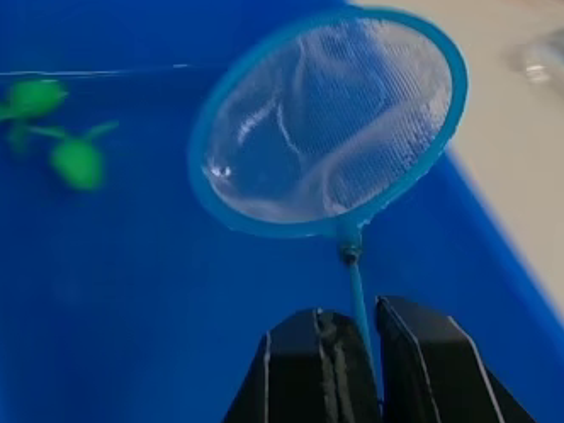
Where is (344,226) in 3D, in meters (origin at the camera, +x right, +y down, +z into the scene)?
(0.015, 0.004, 0.164)

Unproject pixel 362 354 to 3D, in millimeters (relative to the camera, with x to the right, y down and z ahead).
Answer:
(9, 17, 76)

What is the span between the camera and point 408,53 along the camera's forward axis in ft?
0.60

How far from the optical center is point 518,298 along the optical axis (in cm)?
24.2

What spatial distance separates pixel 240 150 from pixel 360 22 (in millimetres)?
49

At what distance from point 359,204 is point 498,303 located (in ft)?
0.37

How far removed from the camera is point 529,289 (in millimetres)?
243

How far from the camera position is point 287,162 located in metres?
0.18

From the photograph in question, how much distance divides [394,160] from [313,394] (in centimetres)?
10.8

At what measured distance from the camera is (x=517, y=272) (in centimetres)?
24.6

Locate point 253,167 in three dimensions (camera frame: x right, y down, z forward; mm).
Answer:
(-7, -11, 182)

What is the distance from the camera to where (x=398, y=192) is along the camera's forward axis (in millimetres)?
162

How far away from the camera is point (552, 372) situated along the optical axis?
9.12 inches

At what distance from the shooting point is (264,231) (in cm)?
17.2

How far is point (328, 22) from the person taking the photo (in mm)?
191
